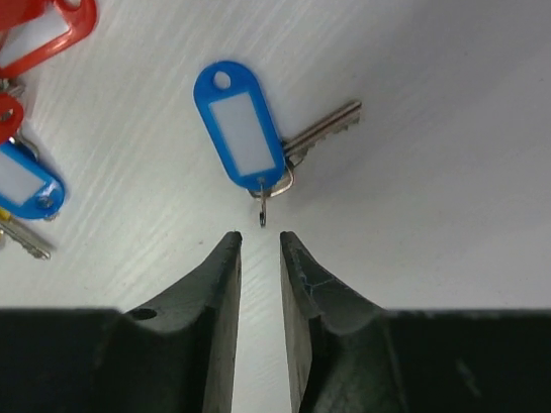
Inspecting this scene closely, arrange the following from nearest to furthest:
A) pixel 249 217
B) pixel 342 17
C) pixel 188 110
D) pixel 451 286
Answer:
pixel 342 17, pixel 188 110, pixel 249 217, pixel 451 286

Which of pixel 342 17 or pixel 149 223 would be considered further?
pixel 149 223

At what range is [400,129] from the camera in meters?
0.134

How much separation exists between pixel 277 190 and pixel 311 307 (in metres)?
0.078

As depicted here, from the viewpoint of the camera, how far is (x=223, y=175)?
149 millimetres

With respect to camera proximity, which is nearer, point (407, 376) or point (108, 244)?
point (407, 376)

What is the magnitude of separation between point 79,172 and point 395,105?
0.392ft

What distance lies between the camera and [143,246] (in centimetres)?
17.6

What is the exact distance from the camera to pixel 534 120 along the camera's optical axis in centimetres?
12.9

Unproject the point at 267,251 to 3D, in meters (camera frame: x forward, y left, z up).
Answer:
(0.174, 0.004, -0.020)

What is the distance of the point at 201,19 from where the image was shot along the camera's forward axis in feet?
0.374

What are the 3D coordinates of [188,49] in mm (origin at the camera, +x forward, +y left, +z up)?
(120, 27, 48)

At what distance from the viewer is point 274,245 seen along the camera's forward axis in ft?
0.561

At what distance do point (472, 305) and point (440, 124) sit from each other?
102mm

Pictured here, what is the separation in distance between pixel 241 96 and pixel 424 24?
5.9 centimetres

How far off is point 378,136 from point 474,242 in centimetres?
6.7

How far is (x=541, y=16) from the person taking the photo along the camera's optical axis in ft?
0.359

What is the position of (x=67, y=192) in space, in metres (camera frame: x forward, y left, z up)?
(0.158, 0.085, 0.006)

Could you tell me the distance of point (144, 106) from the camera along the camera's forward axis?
0.132 m

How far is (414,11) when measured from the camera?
11.0cm

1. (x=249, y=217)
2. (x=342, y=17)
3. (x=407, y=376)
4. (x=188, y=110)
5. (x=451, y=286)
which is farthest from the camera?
(x=451, y=286)

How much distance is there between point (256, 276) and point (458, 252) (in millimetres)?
89
